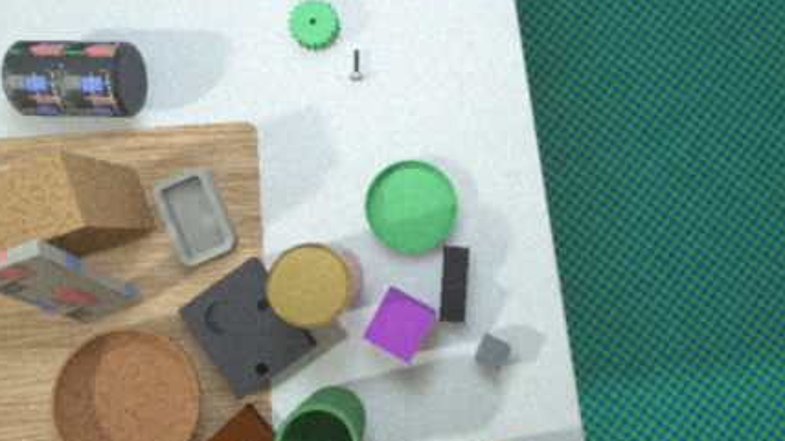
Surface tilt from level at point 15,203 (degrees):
0°
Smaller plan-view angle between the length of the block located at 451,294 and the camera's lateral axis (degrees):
86°
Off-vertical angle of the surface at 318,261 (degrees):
89°
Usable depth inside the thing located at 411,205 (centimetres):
1.2 cm
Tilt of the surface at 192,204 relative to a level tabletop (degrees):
0°
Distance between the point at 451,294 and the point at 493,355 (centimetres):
7.2 cm
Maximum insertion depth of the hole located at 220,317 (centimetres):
0.6 cm
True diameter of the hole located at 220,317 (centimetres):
3.2 cm
